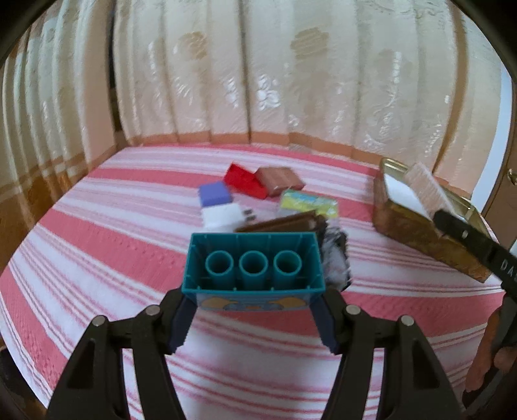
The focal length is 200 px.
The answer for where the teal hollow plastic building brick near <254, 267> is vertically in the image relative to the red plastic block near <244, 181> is down.
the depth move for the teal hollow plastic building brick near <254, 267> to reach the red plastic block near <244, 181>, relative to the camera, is farther
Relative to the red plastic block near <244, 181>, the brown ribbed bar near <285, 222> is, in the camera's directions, 4.6 cm to the right, 5.5 cm down and 5.9 cm back.
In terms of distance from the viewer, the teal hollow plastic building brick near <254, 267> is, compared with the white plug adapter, closer.
